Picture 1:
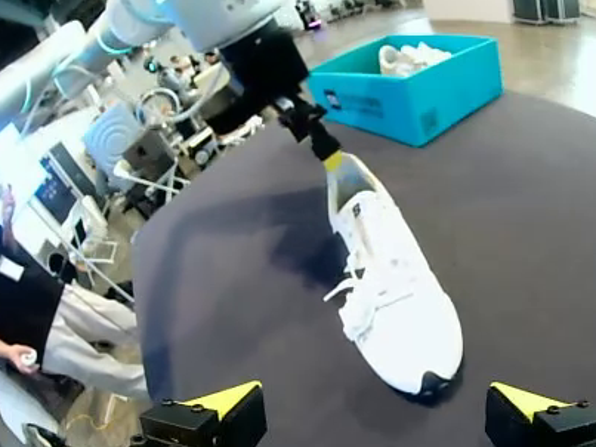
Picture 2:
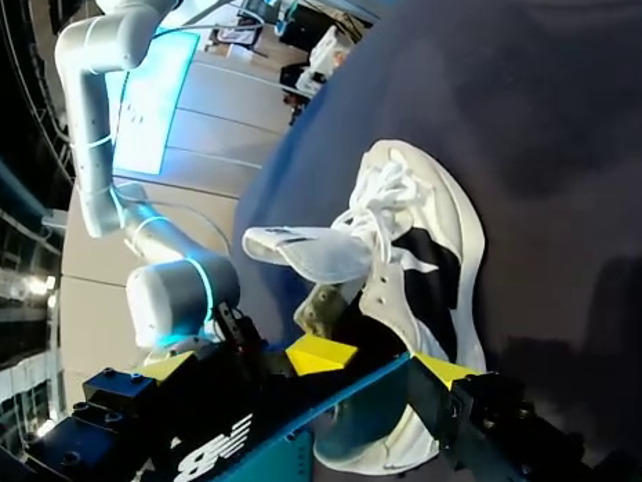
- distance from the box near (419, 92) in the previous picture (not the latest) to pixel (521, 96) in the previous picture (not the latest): 11.7 inches
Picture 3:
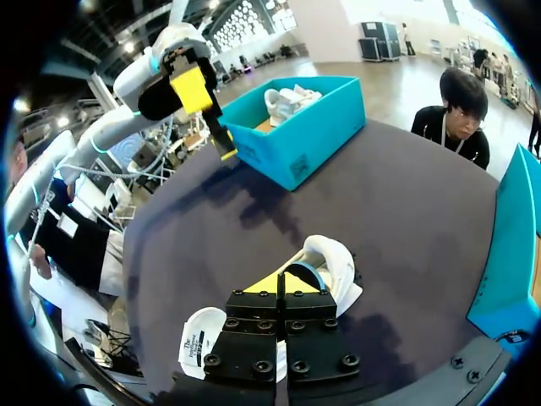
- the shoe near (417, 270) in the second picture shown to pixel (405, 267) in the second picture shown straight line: 0.4 inches
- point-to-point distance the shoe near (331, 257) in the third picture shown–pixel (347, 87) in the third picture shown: 14.2 inches
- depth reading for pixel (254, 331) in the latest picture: 2.5 inches
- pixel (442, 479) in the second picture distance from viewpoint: 6.9 inches
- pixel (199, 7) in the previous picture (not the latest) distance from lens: 19.7 inches
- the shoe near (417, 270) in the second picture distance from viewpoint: 7.1 inches
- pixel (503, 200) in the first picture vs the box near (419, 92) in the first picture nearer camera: pixel (503, 200) in the first picture
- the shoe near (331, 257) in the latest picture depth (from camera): 6.0 inches
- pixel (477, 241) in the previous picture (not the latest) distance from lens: 7.7 inches
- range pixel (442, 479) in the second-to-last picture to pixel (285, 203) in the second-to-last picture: 22.1 inches
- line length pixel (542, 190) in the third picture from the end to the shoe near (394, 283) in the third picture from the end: 11.3 inches
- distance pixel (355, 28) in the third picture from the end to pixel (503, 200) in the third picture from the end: 262.1 inches
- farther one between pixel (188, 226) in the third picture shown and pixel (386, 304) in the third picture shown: pixel (188, 226) in the third picture shown
